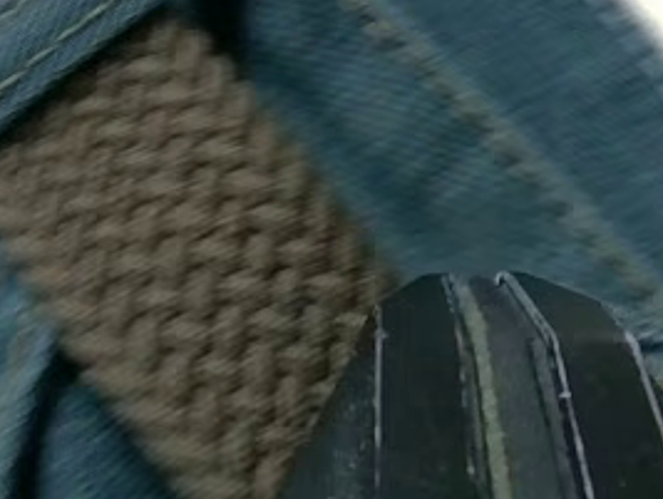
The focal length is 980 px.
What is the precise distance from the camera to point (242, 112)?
0.353ft

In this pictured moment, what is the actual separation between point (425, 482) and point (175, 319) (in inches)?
1.56

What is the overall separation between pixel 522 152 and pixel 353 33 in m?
0.026

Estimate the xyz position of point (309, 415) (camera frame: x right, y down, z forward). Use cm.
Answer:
(-0.2, 1.5, 8.9)

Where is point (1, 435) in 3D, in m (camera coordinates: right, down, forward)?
(-0.031, 0.018, 0.095)

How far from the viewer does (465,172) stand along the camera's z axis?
11.1 centimetres

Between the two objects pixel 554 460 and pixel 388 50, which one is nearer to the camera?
pixel 554 460

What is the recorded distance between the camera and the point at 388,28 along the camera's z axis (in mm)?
120

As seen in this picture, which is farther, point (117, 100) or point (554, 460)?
point (117, 100)

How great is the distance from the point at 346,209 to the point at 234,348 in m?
0.022

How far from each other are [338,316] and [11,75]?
0.142 ft

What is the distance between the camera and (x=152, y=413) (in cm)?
9.0

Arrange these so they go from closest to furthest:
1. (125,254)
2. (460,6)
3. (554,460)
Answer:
(554,460), (125,254), (460,6)

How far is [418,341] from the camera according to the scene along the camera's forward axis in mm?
74

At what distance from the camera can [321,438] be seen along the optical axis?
6.7 centimetres

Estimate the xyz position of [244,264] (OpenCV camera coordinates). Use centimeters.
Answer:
(-0.8, 0.2, 9.7)

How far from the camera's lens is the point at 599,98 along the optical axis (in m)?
0.117

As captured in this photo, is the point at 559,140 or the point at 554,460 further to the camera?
the point at 559,140

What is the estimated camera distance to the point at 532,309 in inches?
3.17

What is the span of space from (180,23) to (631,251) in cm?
5.6

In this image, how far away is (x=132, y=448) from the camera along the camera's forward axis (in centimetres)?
9.3

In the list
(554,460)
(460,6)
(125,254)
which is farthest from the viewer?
(460,6)
